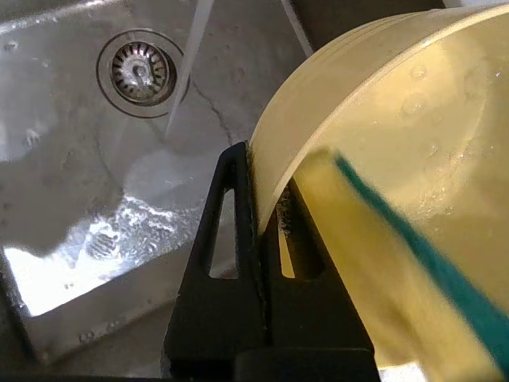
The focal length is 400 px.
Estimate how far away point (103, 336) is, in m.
0.439
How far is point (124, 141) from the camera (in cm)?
48.7
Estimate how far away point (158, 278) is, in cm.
46.7
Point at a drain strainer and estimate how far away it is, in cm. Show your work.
Pixel: (141, 54)
Endpoints: (126, 113), (146, 30)
Apparent size = sqrt((146 - 126)^2 + (113 - 30)^2) = 85 px
Real size ≈ 11.3 cm
Distance from the camera = focal length * real size / apparent size = 400 * 11.3 / 85 = 53.2 cm
